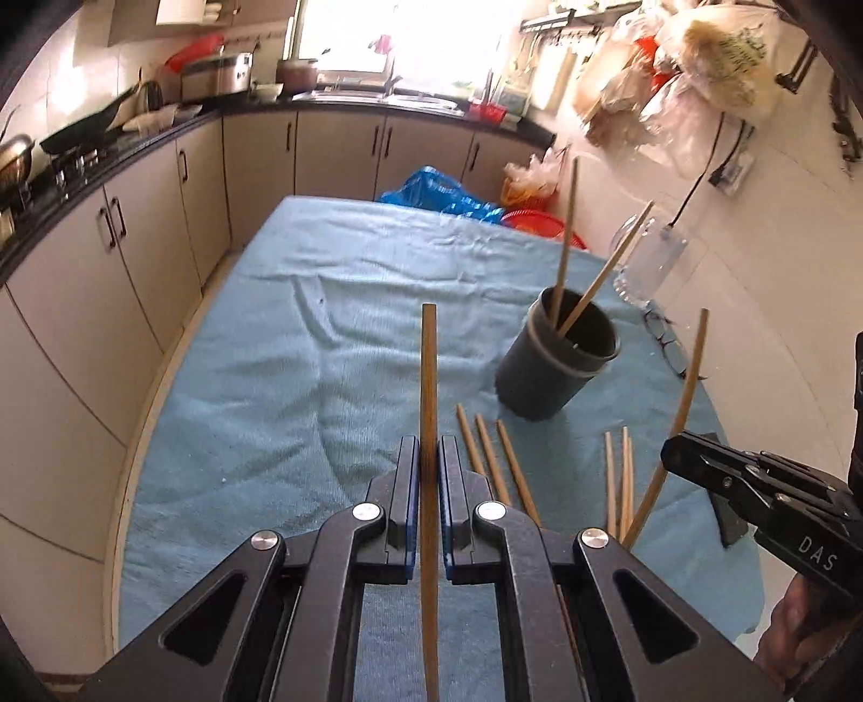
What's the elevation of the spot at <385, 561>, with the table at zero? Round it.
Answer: around 0.15m
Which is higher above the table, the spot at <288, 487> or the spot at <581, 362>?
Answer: the spot at <581, 362>
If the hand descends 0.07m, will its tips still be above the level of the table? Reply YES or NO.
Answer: YES
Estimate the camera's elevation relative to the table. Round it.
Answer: around 0.23m
